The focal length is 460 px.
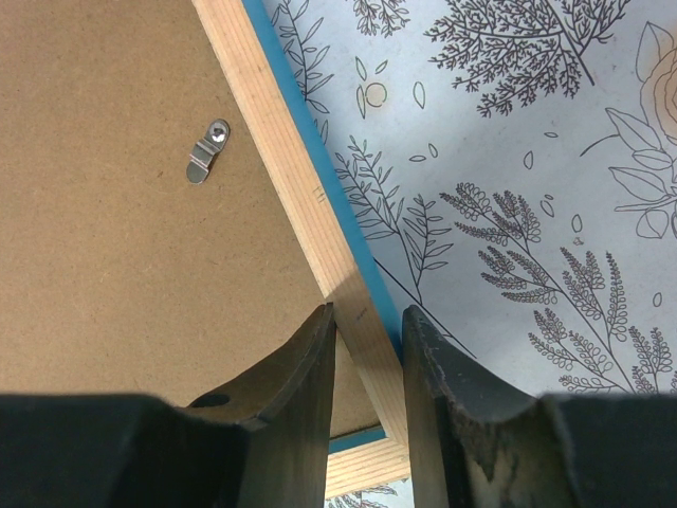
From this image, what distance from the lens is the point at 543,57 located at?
13.3cm

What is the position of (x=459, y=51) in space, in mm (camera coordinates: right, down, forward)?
(38, -62, 139)

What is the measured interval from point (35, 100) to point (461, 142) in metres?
0.15

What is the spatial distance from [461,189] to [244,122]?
7.4 cm

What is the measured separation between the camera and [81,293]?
0.18 meters

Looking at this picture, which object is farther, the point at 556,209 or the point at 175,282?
the point at 175,282

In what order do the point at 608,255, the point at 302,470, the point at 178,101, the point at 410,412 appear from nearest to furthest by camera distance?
the point at 302,470 → the point at 410,412 → the point at 608,255 → the point at 178,101

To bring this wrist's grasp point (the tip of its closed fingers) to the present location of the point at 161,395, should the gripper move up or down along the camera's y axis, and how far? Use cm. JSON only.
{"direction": "down", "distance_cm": 3.4}

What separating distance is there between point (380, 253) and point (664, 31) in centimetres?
10.6

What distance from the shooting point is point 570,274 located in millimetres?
141

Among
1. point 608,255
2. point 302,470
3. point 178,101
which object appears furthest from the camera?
point 178,101

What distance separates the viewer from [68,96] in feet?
0.55

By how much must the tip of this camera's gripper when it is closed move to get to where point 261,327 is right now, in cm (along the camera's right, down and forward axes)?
(-3.7, 0.6, 1.4)

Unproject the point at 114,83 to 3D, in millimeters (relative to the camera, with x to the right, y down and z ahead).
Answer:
(-76, -58, 162)

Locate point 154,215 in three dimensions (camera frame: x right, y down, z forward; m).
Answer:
(-0.064, -0.014, 0.166)

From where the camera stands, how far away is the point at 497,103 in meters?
0.14

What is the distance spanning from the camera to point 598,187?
0.13m

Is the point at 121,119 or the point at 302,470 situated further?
the point at 121,119

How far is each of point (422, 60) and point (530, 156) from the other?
0.04 metres

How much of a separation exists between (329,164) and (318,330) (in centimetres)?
5.8

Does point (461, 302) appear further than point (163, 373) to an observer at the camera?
No

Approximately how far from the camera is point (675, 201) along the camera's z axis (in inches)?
5.08

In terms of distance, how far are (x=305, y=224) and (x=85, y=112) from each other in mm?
91

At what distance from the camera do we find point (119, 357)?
0.594 ft

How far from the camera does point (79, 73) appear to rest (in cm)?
16.4

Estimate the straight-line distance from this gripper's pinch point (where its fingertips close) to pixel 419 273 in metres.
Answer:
0.02

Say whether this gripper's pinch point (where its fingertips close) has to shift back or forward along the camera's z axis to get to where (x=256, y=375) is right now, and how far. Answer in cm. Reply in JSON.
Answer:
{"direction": "back", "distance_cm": 5.9}
